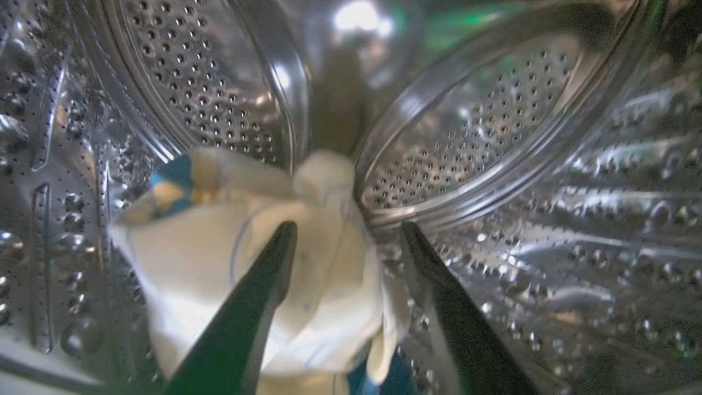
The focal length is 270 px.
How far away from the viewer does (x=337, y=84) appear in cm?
24.7

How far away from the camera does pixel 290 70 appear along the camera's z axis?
24.0cm

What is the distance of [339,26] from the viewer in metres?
0.221

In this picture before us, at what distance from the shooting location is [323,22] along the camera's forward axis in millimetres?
218

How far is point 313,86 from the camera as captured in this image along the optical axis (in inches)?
9.74

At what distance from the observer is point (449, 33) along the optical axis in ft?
0.746

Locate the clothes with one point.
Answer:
(208, 258)

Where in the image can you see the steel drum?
(493, 137)
